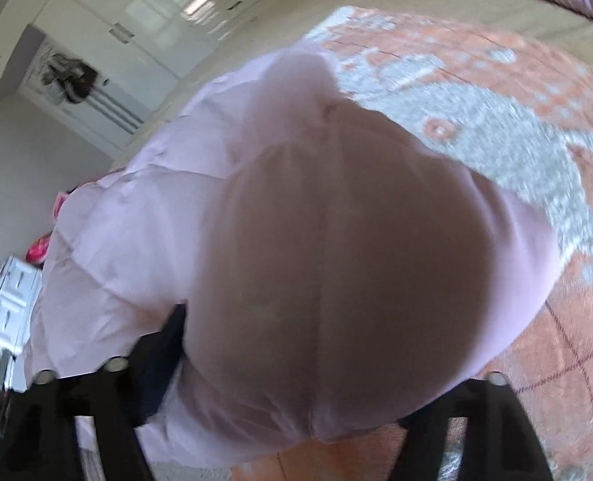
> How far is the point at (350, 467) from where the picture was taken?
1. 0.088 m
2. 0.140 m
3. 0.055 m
1.
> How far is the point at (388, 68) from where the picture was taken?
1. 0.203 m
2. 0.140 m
1.
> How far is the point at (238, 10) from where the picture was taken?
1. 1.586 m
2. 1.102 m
1.
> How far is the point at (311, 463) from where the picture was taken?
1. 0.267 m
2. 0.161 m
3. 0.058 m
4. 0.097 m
4.
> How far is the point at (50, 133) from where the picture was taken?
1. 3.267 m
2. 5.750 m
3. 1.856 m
3.
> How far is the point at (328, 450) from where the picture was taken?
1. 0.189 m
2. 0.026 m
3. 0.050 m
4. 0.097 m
4.
